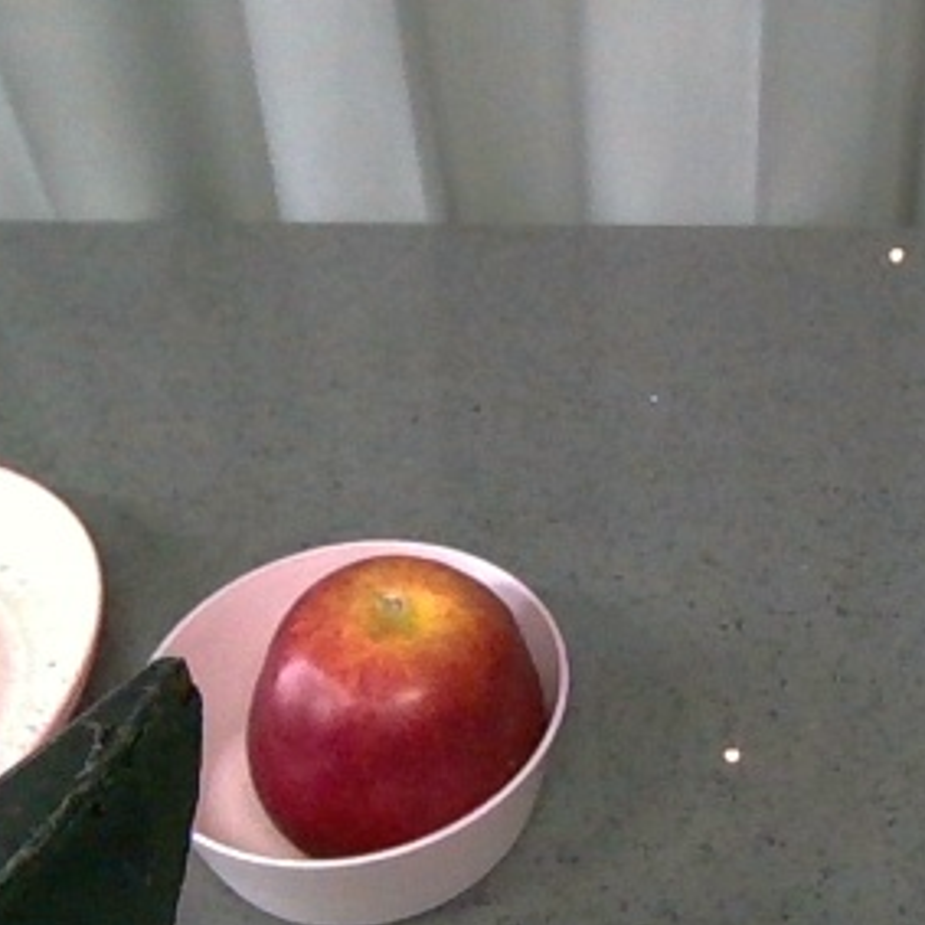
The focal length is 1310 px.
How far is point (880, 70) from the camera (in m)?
0.684
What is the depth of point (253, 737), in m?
0.358
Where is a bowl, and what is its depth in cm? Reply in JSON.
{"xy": [403, 880], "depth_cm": 33.7}
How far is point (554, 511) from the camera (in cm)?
51.3
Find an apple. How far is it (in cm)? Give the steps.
Location: (393, 714)
Edges: (251, 767), (517, 634)
Span in pixels = √((517 - 251)² + (767 - 634)²) = 297 px
True span ≈ 8.1 cm
Distance from the camera = focal length × true span / span in pixels = 1310 × 8.1 / 297 = 35.7 cm
